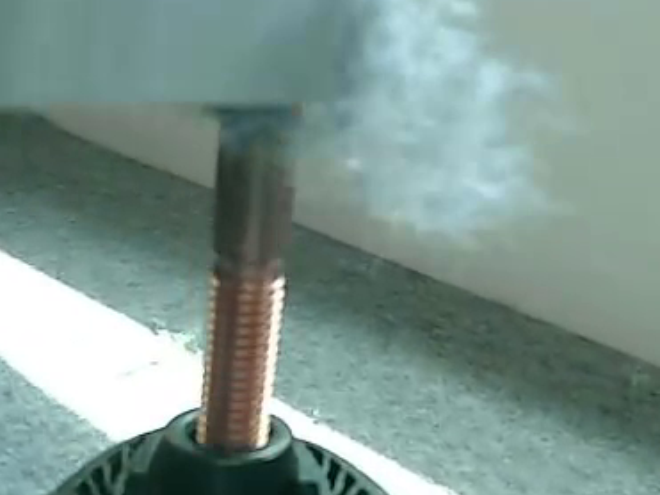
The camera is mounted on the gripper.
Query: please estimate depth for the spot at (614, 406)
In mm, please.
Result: 421 millimeters
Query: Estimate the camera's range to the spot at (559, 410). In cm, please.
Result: 40.9 centimeters
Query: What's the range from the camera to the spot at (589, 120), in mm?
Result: 456 millimeters
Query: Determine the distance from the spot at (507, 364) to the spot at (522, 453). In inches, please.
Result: 3.1 inches
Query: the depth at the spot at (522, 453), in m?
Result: 0.372 meters
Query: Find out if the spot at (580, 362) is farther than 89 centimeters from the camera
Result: No
